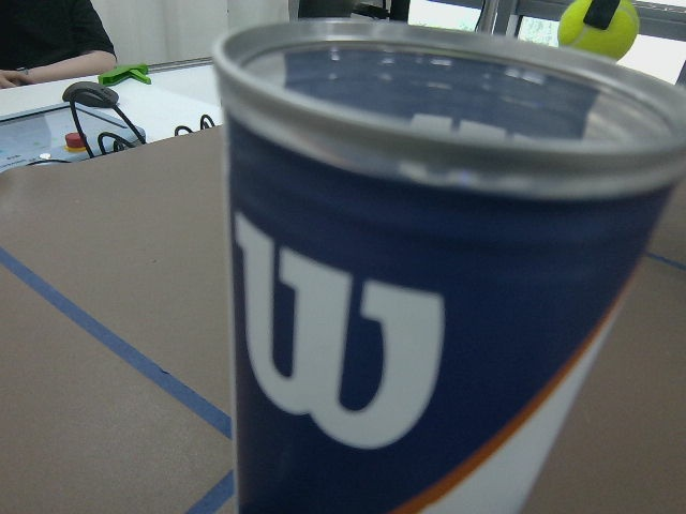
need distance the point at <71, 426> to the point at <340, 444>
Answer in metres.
Approximately 0.244 m
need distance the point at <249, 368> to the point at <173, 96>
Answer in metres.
Approximately 1.152 m
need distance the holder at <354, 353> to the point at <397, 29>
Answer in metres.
Approximately 0.063 m
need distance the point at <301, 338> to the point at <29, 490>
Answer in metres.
Approximately 0.235 m
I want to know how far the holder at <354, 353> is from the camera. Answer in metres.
Approximately 0.061 m
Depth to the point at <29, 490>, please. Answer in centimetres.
Approximately 22.9 cm
